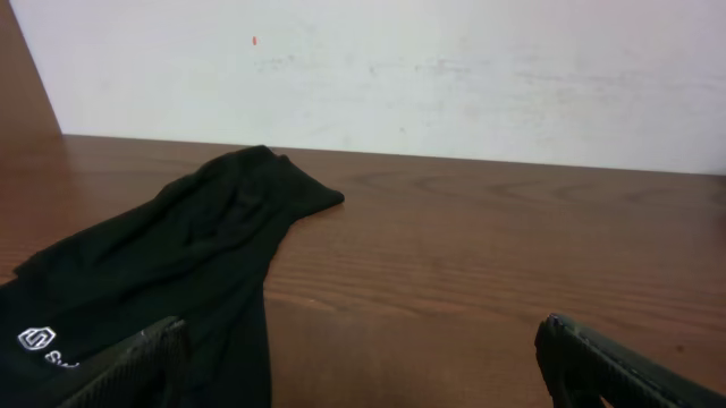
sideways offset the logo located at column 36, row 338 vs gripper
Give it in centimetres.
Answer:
left: 21.6 centimetres
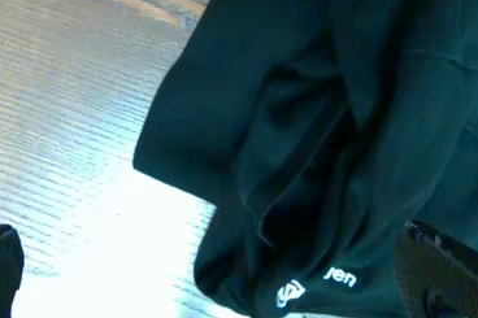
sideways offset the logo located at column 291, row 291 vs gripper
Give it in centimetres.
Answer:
right: 4.6 centimetres
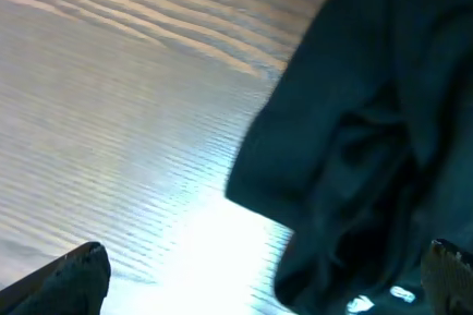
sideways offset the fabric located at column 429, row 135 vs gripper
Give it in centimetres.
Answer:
right: 10.7 centimetres
